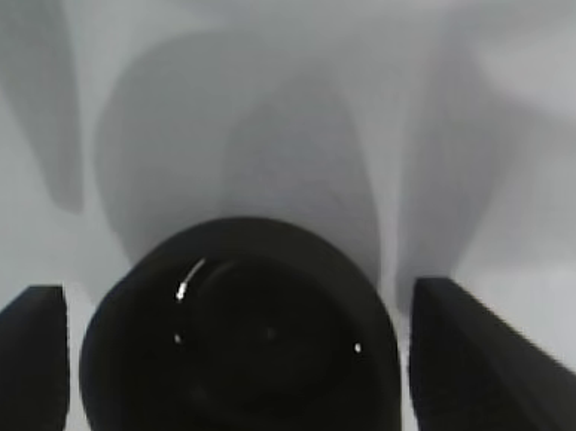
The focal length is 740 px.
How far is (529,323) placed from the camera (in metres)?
0.13

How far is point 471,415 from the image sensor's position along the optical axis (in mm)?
100

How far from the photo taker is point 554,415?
83 mm

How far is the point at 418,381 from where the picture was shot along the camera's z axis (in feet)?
0.39
